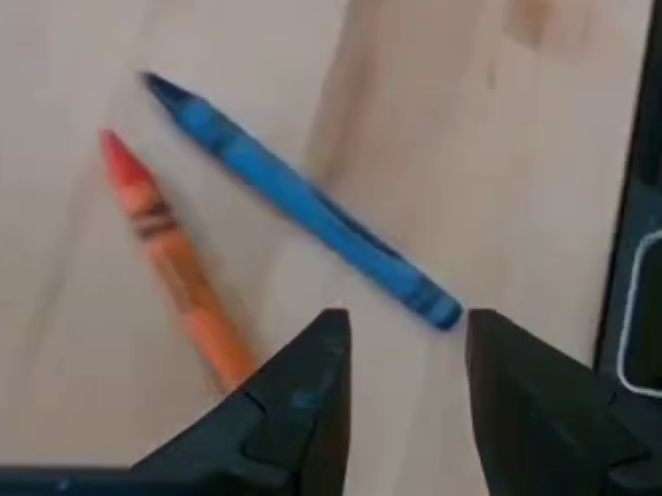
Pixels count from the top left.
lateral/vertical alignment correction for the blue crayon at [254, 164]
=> 33mm to the left and 20mm up
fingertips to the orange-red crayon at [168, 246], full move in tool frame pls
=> 50mm to the left, 6mm up and 30mm forward
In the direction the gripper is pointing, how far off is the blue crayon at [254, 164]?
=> 44mm
